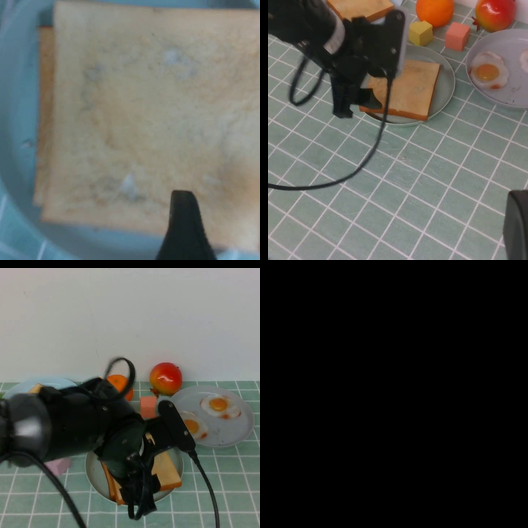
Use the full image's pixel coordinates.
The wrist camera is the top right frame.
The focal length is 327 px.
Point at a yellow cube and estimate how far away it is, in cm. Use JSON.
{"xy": [420, 32], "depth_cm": 62.8}
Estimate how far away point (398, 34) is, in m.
0.391
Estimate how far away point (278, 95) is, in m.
0.625
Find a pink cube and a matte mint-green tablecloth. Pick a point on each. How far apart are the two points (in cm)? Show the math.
Pink cube: pixel (457, 36), depth ≈ 62.2 cm
Matte mint-green tablecloth: pixel (448, 180), depth ≈ 50.3 cm
Difference in the image plane ≈ 26.1 cm
Depth difference = 62.2 - 50.3 = 11.9 cm
Total distance = √(difference in the image plane² + depth difference²) = √(26.1² + 11.9²) = 28.7 cm
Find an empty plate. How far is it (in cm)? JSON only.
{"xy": [445, 87], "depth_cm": 59.4}
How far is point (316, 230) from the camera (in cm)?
48.0
